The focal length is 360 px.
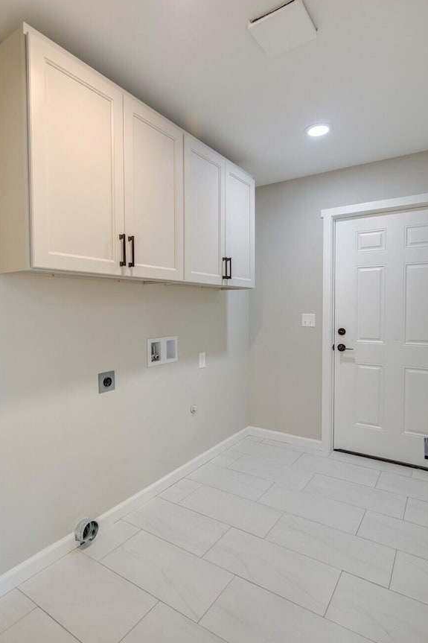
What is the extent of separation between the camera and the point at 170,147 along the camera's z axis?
2.06m

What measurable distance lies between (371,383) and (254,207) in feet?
6.04

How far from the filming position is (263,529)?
2077 mm

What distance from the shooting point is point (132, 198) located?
5.95 feet

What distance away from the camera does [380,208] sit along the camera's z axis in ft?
9.57

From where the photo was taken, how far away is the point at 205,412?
299 cm

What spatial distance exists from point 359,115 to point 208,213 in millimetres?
1088

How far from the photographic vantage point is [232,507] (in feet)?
7.56

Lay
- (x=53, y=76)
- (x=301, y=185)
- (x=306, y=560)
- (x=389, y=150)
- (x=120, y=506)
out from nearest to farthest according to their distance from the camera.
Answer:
(x=53, y=76) → (x=306, y=560) → (x=120, y=506) → (x=389, y=150) → (x=301, y=185)

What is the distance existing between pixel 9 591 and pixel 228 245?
7.45 ft

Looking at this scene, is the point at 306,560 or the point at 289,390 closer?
the point at 306,560

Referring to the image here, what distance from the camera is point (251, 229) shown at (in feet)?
9.46

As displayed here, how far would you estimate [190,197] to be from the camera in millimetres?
2223

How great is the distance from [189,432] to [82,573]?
48.3 inches

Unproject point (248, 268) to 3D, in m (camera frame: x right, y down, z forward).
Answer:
(0.28, -0.42, 2.87)

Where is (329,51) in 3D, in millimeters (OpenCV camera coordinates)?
(537, -1257, 1706)

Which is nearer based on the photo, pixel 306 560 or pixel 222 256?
pixel 306 560

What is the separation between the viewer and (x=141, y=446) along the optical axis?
2344 mm

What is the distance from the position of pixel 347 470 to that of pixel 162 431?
1.52 metres

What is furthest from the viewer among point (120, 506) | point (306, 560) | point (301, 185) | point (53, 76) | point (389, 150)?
point (301, 185)

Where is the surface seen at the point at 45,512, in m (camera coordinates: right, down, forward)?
(-0.84, 0.95, 1.76)

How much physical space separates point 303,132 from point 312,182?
2.64 feet

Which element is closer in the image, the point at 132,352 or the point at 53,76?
the point at 53,76
